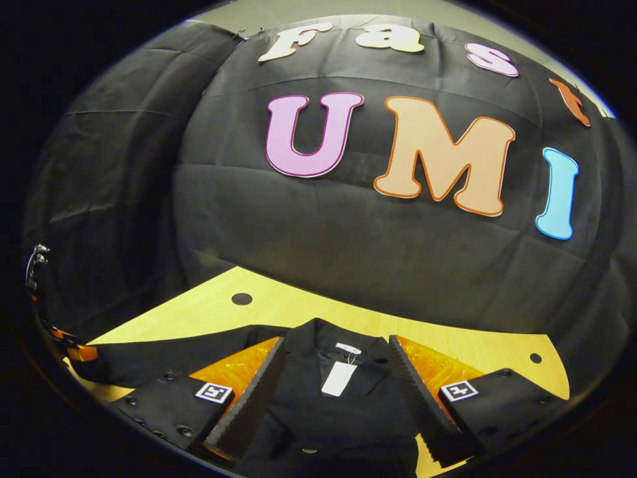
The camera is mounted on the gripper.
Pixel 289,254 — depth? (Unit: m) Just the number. 0.656
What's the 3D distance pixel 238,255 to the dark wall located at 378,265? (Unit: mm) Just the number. 474
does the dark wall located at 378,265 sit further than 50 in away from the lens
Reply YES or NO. NO
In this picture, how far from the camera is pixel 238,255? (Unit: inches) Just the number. 28.9
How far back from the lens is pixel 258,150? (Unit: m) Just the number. 0.601
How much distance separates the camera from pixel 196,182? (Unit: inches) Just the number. 28.3
